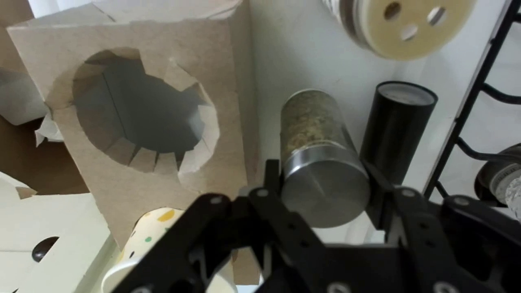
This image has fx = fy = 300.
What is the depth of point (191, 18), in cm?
13.6
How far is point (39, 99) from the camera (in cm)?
51.0
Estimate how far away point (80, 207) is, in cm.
67.2
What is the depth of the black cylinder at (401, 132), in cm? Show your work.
Real size ~ 4.0 cm
Opposite edges: (368, 118), (419, 140)
Apparent size = sqrt((419 - 368)**2 + (140 - 118)**2) = 56 px
Depth = focal length * real size / apparent size = 300 * 4.0 / 56 = 21.4 cm
